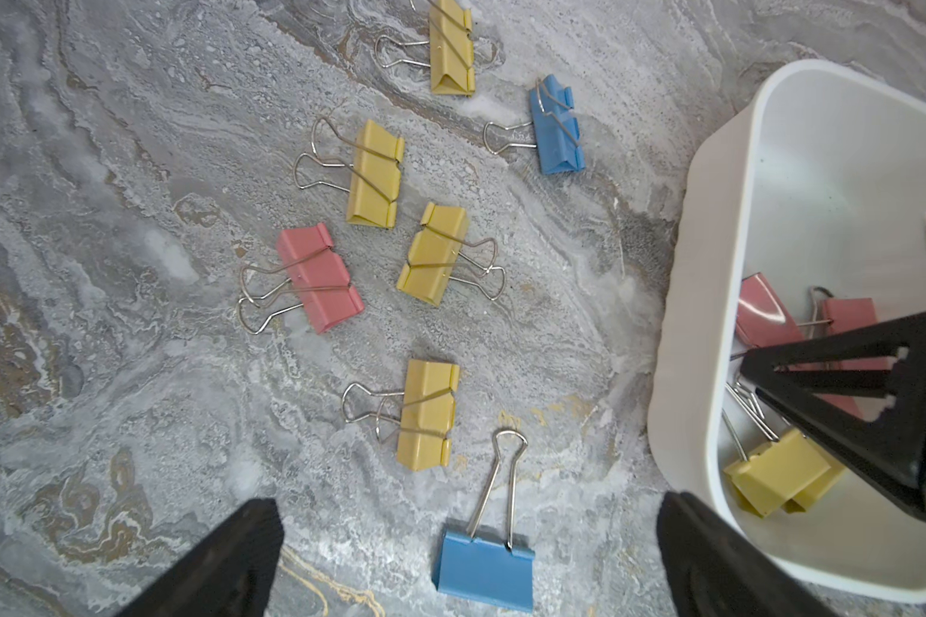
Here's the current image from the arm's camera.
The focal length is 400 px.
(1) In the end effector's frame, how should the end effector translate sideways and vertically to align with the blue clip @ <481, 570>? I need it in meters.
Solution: The alignment correction needed for the blue clip @ <481, 570> in the tool frame is 0.006 meters to the right and 0.130 meters down.
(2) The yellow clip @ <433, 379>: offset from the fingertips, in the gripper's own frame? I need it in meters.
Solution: You'd move 0.018 meters to the left, 0.048 meters down and 0.102 meters forward.
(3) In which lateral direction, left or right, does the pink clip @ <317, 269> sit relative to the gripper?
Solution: Hmm, left.
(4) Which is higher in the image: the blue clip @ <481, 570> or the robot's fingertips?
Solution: The robot's fingertips are higher in the image.
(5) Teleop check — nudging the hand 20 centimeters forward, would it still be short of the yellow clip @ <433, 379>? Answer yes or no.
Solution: No.
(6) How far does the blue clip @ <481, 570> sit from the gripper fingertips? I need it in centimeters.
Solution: 14.3 centimeters away.
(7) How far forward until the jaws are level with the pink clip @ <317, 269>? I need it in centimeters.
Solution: About 12.3 centimeters.
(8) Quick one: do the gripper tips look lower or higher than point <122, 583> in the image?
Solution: The gripper tips are higher in the image.
